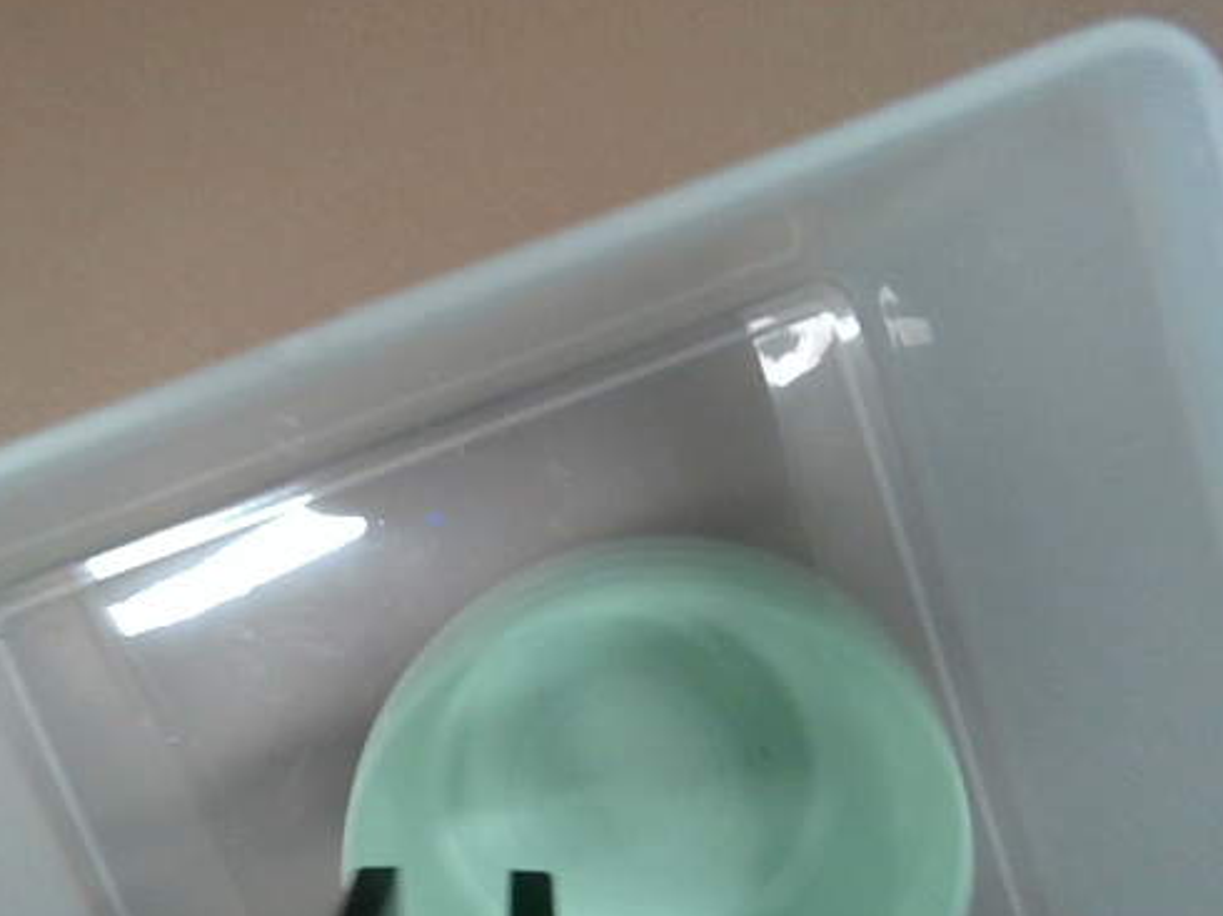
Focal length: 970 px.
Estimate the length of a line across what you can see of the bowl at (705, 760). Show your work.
Physical span ≈ 13.1 cm
Opposite edges: (343, 849), (961, 780)
Span in pixels = √((961 − 343)² + (849 − 780)²) = 622 px
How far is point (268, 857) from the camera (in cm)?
23.3
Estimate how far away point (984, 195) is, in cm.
16.3
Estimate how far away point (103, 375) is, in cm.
21.9
